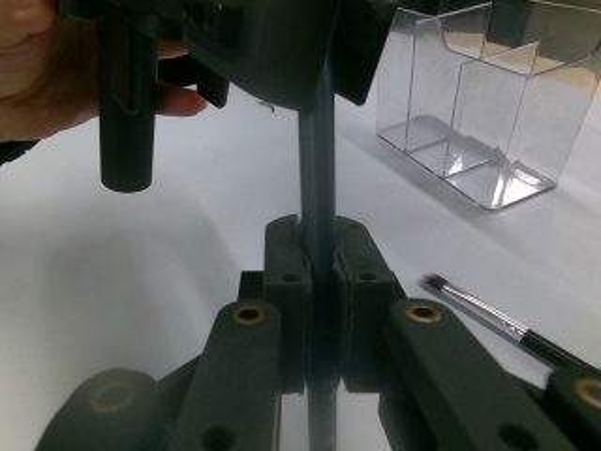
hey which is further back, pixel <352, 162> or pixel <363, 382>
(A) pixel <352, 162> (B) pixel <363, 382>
(A)
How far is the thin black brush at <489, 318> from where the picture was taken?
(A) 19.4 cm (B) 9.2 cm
(A)
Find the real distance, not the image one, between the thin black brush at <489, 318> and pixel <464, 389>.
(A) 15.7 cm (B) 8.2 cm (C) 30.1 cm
(A)
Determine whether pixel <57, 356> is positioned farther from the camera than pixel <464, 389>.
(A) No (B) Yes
(B)
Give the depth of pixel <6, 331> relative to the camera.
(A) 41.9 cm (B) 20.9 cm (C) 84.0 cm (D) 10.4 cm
(B)
